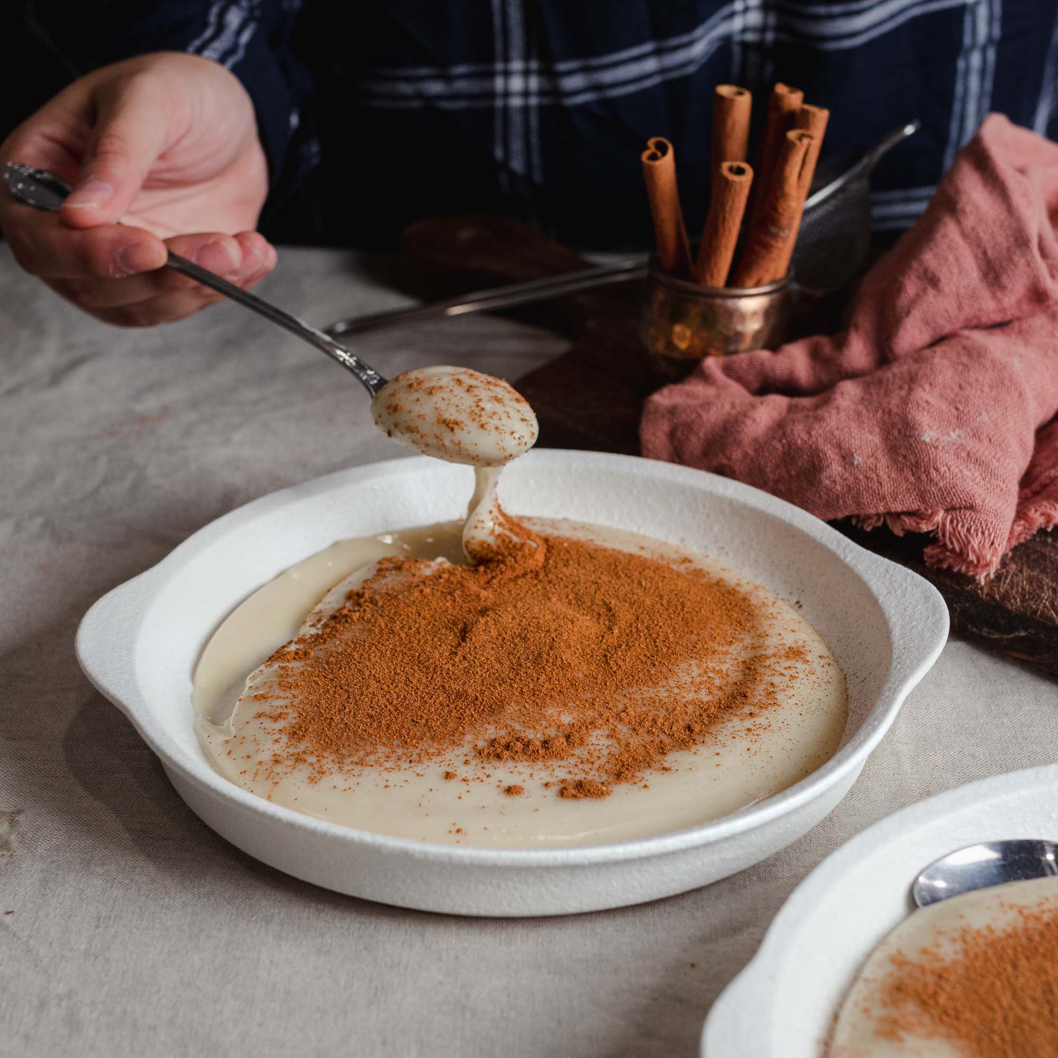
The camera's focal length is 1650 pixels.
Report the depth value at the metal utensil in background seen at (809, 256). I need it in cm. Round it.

59 cm.

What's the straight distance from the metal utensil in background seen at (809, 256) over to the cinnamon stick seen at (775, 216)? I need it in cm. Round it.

8 cm.

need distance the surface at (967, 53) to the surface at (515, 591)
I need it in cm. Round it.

35 cm.

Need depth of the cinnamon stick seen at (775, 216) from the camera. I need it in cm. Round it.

51 cm.

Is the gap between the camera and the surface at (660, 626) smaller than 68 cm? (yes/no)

Yes.

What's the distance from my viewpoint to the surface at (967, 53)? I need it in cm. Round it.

66 cm.

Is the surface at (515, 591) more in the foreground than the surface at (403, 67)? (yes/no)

Yes.

